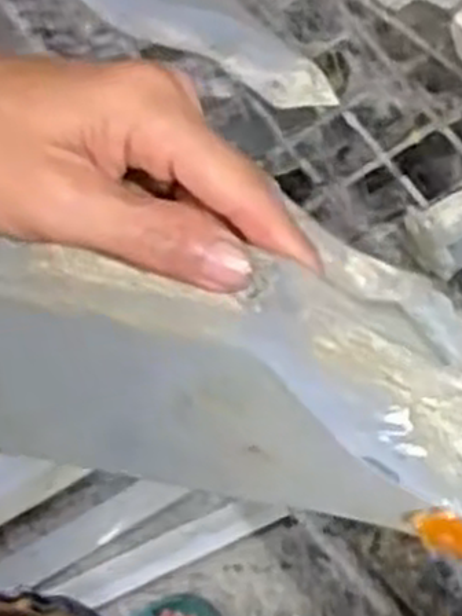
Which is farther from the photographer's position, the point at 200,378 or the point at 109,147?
the point at 200,378

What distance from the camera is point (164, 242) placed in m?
0.310

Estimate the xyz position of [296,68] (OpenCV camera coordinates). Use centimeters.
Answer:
(5.6, -19.9, 90.8)

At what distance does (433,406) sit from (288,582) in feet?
4.130

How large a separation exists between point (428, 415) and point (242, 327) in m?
0.064

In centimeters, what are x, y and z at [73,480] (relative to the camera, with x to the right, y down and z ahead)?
(-23.7, 26.2, 159.5)

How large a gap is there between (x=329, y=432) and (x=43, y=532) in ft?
4.219

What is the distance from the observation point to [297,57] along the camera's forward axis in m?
0.917

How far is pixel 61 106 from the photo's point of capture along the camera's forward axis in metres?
0.309

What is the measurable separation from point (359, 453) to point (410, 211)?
51.2 cm

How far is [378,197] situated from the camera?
884mm

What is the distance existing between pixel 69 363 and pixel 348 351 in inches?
3.87

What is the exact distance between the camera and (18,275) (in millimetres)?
352

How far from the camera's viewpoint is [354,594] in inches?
59.19

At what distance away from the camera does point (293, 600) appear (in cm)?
151.1

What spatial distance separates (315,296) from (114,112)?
7.8 cm

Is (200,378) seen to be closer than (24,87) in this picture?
No

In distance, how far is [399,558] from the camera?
4.909 feet

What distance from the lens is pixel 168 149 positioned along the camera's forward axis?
0.306m

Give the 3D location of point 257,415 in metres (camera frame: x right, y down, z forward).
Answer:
(0.009, 0.036, 0.344)
